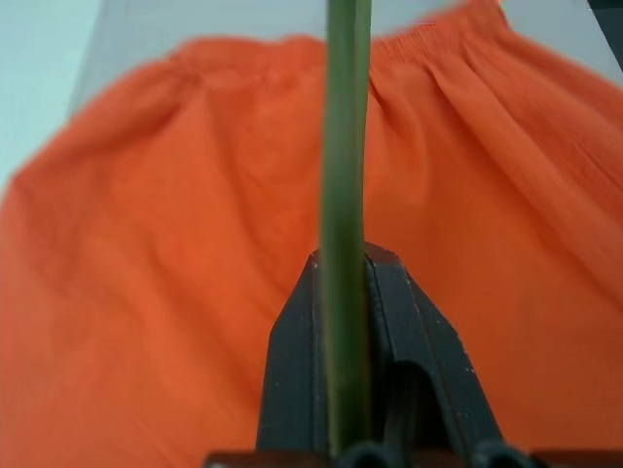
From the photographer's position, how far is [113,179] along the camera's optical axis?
24.5 cm

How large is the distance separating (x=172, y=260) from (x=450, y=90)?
18.7 centimetres

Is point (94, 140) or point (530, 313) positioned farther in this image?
point (94, 140)

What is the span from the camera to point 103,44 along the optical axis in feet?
1.148

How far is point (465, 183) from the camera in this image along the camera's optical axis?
0.658ft

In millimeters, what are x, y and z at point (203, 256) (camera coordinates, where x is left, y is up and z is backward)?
(57, -13, -209)

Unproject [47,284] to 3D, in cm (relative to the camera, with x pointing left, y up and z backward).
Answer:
(15.1, -2.9, -22.0)

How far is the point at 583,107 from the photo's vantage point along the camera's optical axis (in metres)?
0.202

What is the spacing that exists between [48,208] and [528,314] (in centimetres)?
27.9

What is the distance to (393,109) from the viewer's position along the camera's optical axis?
22.1 cm

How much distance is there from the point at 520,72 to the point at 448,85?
0.044 metres

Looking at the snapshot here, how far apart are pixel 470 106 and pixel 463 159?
33 mm

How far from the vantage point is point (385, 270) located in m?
0.073

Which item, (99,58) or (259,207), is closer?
(259,207)

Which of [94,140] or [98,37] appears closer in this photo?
[94,140]

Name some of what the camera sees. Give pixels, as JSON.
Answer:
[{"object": "wire", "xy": [343, 195]}]

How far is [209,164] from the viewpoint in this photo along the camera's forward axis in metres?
0.229

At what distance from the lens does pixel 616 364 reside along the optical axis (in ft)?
0.539
